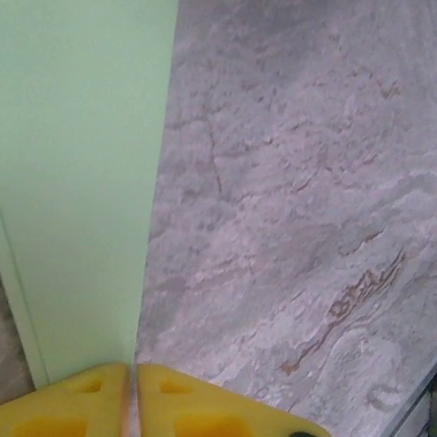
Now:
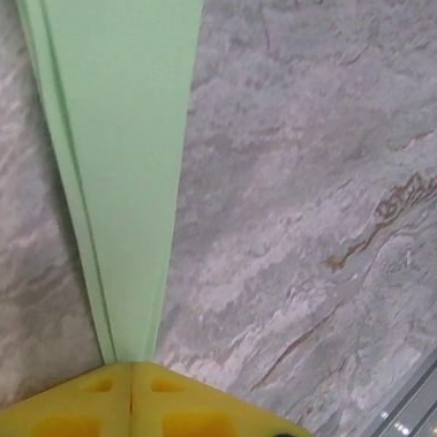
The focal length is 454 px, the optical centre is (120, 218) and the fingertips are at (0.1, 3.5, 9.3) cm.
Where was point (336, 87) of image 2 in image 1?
[287, 212]
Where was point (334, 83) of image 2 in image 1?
[286, 209]
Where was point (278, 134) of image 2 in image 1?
[231, 265]
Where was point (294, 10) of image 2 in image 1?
[245, 154]
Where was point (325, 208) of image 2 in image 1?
[279, 320]
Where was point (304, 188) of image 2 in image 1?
[258, 307]
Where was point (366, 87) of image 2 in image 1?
[316, 206]
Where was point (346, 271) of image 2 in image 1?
[301, 371]
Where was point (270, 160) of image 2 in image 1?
[223, 290]
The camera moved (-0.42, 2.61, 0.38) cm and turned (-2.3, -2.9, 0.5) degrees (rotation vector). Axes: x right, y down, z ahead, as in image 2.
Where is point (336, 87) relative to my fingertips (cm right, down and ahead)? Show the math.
In image 1: (287, 212)
Lens distortion: small
Corrected for the turn = (287, 212) rotated by (2.3, 2.9, -0.5) degrees = (314, 192)
Shift in y = 192 − 87 = 105 px
Pixels from centre = 192 − 218 = -26 px
Depth = (focal length × move down − pixels from centre × move ahead) / shift = (454 × 2.61 − (-26) × 0.38) / 105 = (1184.94 − (-9.88)) / 105 = 1194.82 / 105 = 11.4 cm
Right of the camera = (x − centre x) × depth / focal length = (336 − 120) × 11.4 / 454 = 5.4 cm
Down from the camera = (y − centre y) × depth / focal length = (87 − 218) × 11.4 / 454 = -3.3 cm
Offset = (right, down, depth) − fingertips = (5.4, -3.3, 11.4) − (0.1, 3.5, 9.3) = (5.3, -6.8, 2.1) cm
If I closed now, would that point be between the fingertips? no
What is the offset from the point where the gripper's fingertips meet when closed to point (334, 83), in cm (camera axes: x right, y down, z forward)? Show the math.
In image 1: (286, 209)
Lens distortion: small
Corrected for the turn = (286, 209) rotated by (2.3, 2.9, -0.5) degrees = (313, 189)
Shift in y = 189 − 83 = 106 px
Pixels from centre = 189 − 218 = -29 px
Depth = (focal length × move down − pixels from centre × move ahead) / shift = (454 × 2.61 − (-29) × 0.38) / 106 = (1184.94 − (-11.02)) / 106 = 1195.96 / 106 = 11.3 cm
Right of the camera = (x − centre x) × depth / focal length = (334 − 120) × 11.3 / 454 = 5.3 cm
Down from the camera = (y − centre y) × depth / focal length = (83 − 218) × 11.3 / 454 = -3.4 cm
Offset = (right, down, depth) − fingertips = (5.3, -3.4, 11.3) − (0.1, 3.5, 9.3) = (5.2, -6.9, 2.0) cm
If I closed now, would that point be between the fingertips? no
